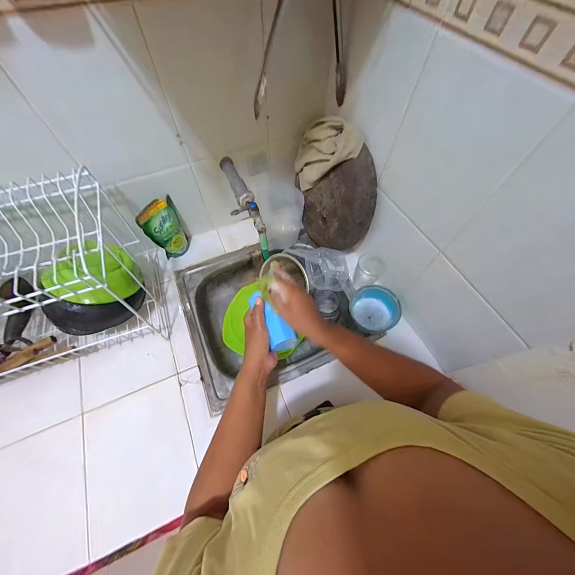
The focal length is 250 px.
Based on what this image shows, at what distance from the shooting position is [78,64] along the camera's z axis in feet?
1.252

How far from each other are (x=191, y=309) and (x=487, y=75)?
67.2 centimetres

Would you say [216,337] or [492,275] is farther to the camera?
[216,337]

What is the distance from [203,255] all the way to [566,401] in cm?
78.9

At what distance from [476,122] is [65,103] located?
24.64 inches

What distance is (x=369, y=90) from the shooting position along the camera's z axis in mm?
457

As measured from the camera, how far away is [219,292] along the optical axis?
2.474 feet

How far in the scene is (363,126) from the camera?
0.506 m

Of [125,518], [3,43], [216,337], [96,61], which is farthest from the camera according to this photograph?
[216,337]

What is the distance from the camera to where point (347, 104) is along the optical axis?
1.722ft

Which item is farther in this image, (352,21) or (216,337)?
(216,337)

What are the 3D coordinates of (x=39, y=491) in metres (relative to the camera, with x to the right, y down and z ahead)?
(-0.522, 0.429, 0.524)

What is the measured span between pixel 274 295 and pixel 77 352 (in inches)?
17.15

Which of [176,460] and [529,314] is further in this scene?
[176,460]

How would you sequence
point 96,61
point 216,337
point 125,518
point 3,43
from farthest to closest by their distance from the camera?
point 216,337, point 125,518, point 96,61, point 3,43

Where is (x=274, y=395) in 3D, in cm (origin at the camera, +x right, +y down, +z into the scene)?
(-2.9, 23.3, 53.7)

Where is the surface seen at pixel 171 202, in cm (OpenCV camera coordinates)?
(-28.9, -21.2, 61.9)

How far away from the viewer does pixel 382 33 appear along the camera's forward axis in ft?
1.300

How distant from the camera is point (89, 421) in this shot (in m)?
0.503

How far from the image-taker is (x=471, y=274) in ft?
1.388

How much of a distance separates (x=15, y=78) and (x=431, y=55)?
0.591m

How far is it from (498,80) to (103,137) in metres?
0.623

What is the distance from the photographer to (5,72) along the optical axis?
35.1 centimetres
